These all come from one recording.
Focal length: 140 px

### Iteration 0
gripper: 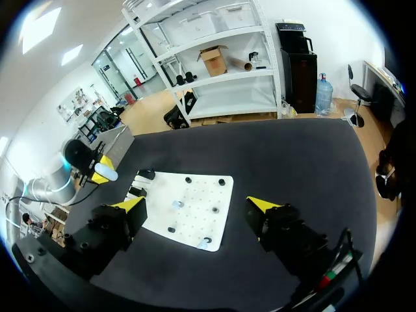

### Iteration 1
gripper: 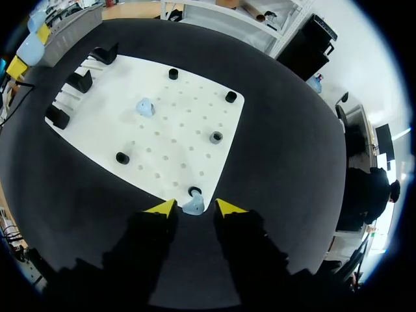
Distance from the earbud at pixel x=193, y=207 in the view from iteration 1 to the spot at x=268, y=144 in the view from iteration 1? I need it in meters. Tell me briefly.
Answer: The distance is about 0.13 m.
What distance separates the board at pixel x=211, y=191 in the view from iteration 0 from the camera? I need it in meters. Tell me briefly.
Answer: Roughly 0.28 m.

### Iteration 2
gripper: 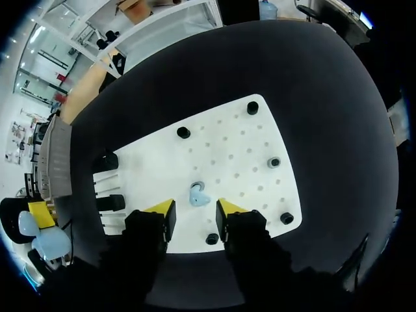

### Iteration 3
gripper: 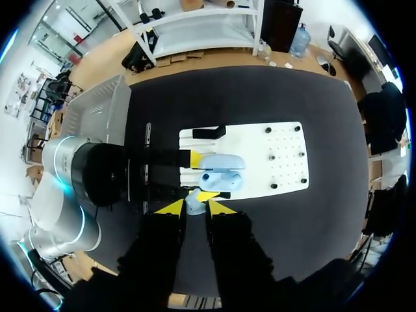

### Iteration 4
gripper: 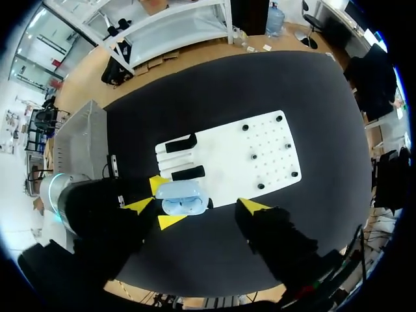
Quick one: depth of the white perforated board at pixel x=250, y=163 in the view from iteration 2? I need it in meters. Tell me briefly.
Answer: Close to 0.13 m.
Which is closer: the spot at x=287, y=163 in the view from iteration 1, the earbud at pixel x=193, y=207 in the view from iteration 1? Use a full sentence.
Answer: The earbud at pixel x=193, y=207 in the view from iteration 1 is the nearer one.
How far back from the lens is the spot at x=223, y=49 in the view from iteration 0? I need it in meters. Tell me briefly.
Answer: Around 1.25 m.
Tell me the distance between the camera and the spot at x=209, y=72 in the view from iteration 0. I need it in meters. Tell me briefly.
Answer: Estimated at 1.18 m.
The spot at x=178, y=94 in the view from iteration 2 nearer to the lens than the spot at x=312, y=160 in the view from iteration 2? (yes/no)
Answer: no
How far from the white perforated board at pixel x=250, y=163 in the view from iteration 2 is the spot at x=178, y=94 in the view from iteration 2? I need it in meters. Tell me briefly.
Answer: Best guess: 0.13 m.
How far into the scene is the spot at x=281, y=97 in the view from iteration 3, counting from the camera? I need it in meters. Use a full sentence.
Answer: The camera is 0.29 m from the spot at x=281, y=97 in the view from iteration 3.
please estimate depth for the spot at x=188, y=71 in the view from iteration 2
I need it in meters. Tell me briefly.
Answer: I'd say 0.18 m.
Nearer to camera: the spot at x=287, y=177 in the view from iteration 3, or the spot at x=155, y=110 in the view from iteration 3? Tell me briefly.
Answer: Closer: the spot at x=287, y=177 in the view from iteration 3
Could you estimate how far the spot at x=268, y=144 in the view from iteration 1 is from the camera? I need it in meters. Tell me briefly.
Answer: Roughly 0.17 m from the viewpoint.
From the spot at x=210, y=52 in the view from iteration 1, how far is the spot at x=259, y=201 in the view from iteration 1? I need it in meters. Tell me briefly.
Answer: That's roughly 0.25 m.
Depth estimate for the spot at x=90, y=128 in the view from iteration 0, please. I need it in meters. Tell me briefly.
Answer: About 2.74 m.
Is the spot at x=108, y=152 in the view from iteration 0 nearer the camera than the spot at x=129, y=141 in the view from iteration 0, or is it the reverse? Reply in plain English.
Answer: The spot at x=108, y=152 in the view from iteration 0, it seems.
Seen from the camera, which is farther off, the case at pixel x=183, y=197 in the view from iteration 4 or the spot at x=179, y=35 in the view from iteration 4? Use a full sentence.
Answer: The farther one is the spot at x=179, y=35 in the view from iteration 4.
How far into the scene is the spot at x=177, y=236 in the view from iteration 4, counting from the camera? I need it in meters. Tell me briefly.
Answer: Depth: 0.27 m.
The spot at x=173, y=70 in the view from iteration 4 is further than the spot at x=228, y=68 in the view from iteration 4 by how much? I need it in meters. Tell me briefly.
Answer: 0.87 m farther.
